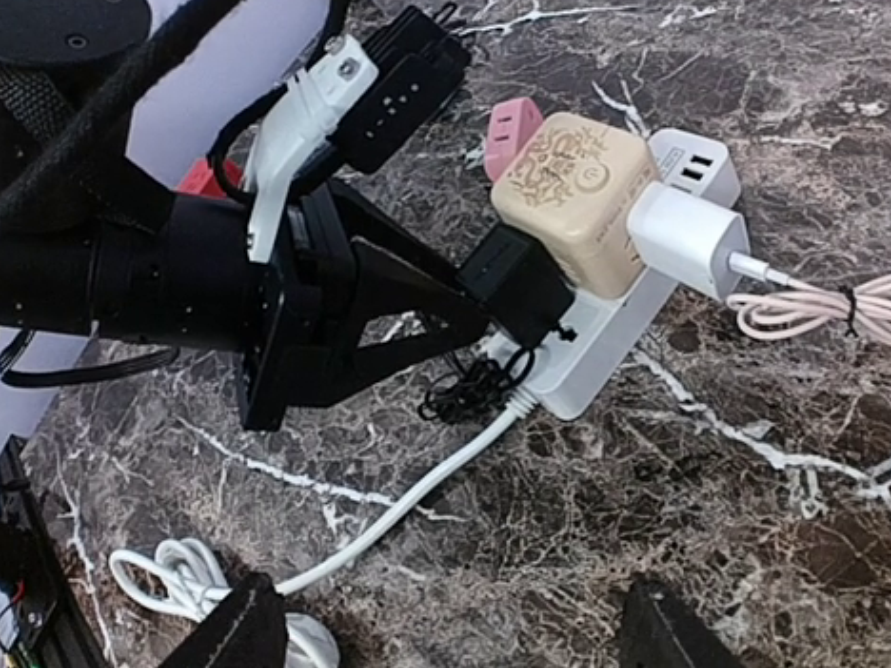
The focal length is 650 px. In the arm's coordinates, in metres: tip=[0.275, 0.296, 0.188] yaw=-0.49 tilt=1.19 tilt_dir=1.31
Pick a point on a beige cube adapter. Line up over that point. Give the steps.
Beige cube adapter: pixel (570, 191)
Going straight down, the gripper lands at: (684, 663)
Gap right in the picture ~ 0.004 m
Gap up in the picture ~ 0.173 m
Picture right, in the arm's axes = (cos(yaw), sin(yaw)) = (cos(-0.49), sin(-0.49)) = (0.882, -0.471)
Picture up, in the arm's axes = (-sin(yaw), cos(yaw)) = (0.471, 0.882)
Move = gap right * picture right + gap up * picture up = 0.004 * (0.882, -0.471) + 0.173 * (0.471, 0.882) = (0.085, 0.151) m
Target = tip + move = (0.275, 0.296) + (0.085, 0.151) = (0.360, 0.447) m
Length of the move = sqrt(0.085**2 + 0.151**2) = 0.173 m
Lined up already (within 0.02 m)? 0.173 >= 0.02, so no
